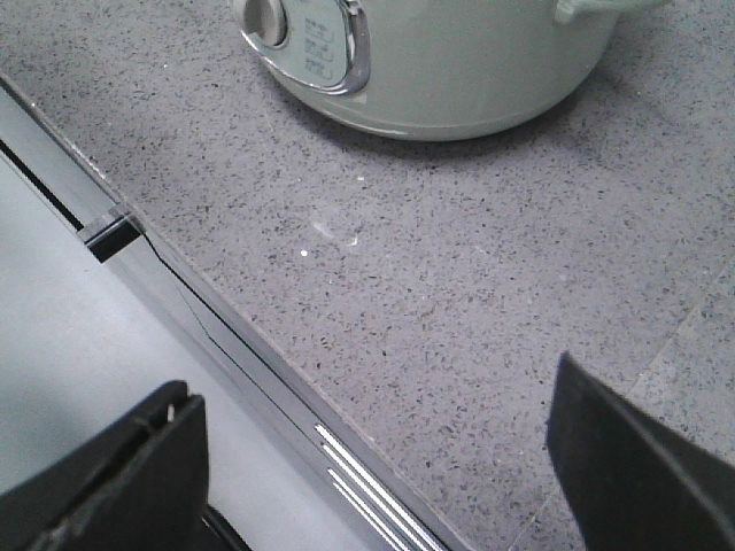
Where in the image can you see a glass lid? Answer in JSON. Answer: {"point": null}
Please tell me the depth of the pot at (461, 59) as seen from the camera. [mm] Answer in JSON. Answer: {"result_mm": 286}
What is the depth value of the surface at (247, 32), in mm? Answer in JSON. Answer: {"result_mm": 322}
